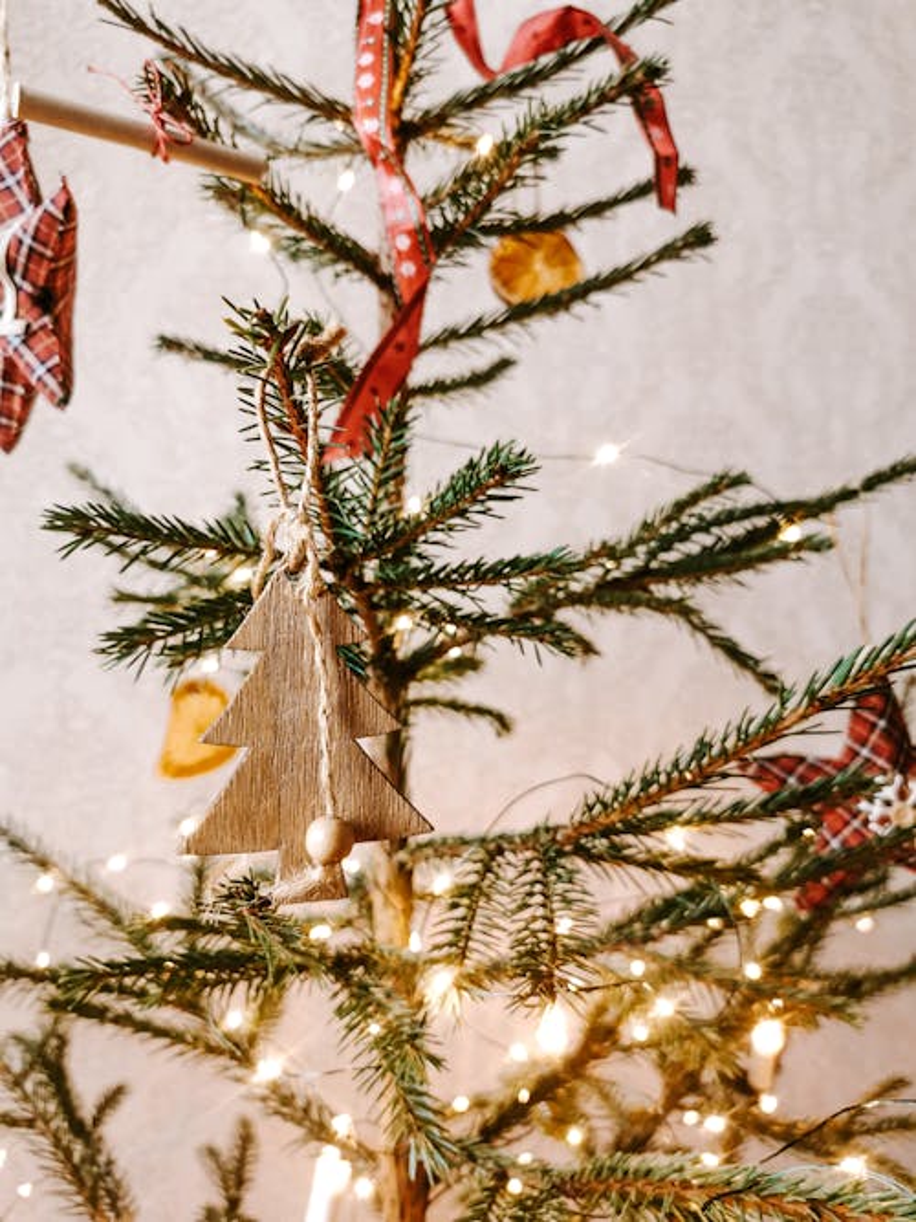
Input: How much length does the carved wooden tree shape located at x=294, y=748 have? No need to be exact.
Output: 10 cm
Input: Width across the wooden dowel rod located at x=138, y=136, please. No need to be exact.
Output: 1 cm
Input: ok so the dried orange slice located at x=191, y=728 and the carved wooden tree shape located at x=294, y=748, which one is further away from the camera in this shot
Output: The dried orange slice
